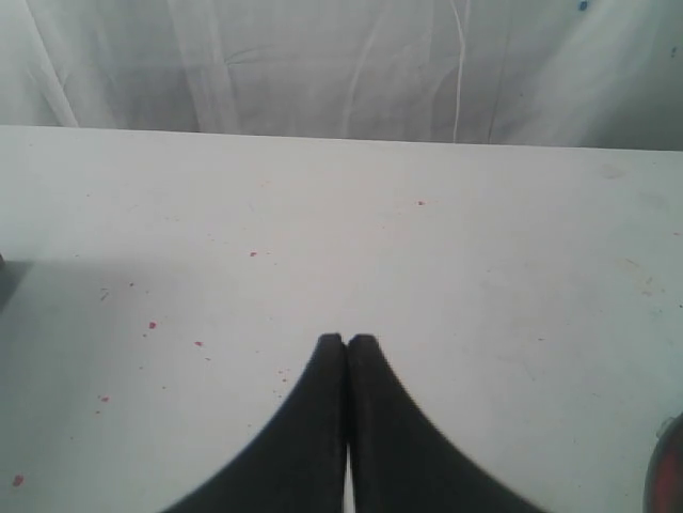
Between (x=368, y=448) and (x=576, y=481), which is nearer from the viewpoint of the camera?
(x=368, y=448)

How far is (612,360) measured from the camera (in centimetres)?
40.0

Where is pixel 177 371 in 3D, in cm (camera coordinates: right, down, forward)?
(-12.1, 10.3, 39.4)

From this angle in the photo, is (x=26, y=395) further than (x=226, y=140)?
No

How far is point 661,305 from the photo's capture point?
1.464 feet

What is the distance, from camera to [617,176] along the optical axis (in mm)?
610

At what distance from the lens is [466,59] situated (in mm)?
737

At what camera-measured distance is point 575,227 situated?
533mm

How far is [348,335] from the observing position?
0.421 metres

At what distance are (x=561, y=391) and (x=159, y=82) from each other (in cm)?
65.6

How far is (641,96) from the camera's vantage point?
748mm

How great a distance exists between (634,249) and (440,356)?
9.46 inches

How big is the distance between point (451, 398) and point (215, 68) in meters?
0.573

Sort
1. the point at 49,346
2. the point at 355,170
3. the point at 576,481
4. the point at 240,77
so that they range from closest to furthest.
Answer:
the point at 576,481, the point at 49,346, the point at 355,170, the point at 240,77

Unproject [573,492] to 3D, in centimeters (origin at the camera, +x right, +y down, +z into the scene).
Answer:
(14.2, 15.7, 32.2)

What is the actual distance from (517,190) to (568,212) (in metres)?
0.059

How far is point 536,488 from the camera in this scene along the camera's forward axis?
32.4 cm

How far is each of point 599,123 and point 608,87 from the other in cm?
5.6

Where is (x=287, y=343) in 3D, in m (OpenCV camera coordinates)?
(-0.041, 0.087, 0.414)

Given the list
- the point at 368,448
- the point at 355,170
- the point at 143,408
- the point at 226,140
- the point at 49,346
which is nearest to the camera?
the point at 368,448

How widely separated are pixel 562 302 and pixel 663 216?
19.1cm

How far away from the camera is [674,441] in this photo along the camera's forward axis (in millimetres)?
330
